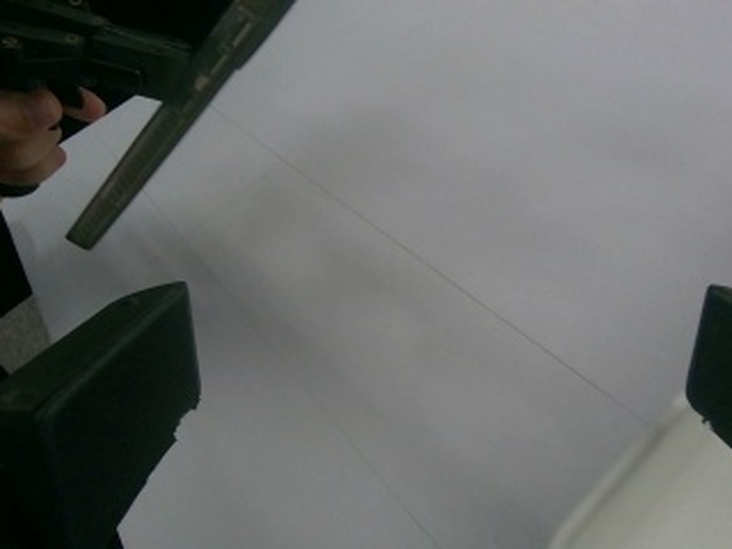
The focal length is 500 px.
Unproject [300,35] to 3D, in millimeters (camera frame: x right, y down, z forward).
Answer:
(-61, -225, 470)

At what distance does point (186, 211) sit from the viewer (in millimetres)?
369

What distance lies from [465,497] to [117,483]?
0.522 ft

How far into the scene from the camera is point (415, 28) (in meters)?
0.416

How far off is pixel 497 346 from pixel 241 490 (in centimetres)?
13.5

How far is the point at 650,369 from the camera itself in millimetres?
199

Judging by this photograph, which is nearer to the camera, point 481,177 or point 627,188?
point 627,188

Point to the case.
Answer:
(174, 124)

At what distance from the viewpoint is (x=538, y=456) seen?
0.195 meters

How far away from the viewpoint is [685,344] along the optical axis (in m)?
0.200

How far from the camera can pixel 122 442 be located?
6.9 cm

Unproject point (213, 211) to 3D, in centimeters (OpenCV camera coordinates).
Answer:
(-10.7, -4.5, 35.9)

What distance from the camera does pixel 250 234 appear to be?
1.088ft

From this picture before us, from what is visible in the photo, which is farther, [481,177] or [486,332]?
[481,177]

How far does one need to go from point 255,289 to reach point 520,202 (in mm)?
162

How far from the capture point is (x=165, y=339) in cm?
8.1

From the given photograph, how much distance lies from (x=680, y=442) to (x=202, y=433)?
21.5 centimetres
